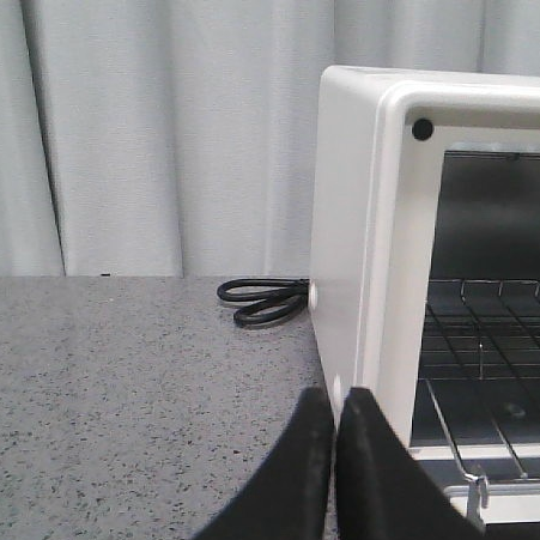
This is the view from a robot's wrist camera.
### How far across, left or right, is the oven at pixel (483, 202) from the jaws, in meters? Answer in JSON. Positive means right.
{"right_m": 0.124}

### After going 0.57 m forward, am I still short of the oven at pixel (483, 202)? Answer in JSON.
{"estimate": false}

